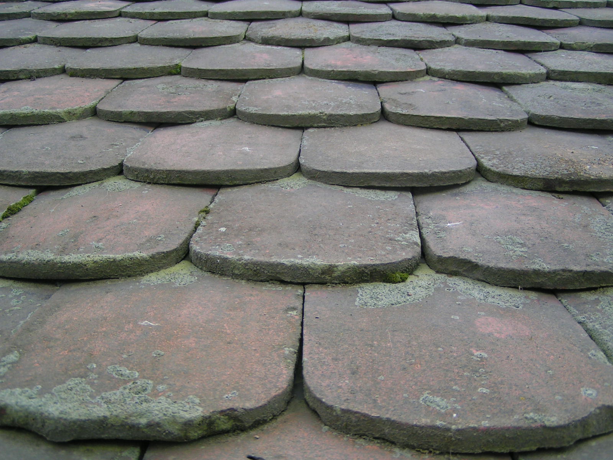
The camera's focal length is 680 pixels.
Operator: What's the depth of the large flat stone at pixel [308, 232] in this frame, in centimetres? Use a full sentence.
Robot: The large flat stone at pixel [308, 232] lies at roughly 56.1 centimetres from the camera.
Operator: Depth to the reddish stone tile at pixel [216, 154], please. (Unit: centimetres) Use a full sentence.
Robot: In this image, the depth of the reddish stone tile at pixel [216, 154] is roughly 64.7 centimetres.
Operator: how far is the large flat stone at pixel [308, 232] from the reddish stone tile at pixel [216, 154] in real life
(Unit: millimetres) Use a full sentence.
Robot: The actual distance between the reddish stone tile at pixel [216, 154] and the large flat stone at pixel [308, 232] is close to 144 millimetres.
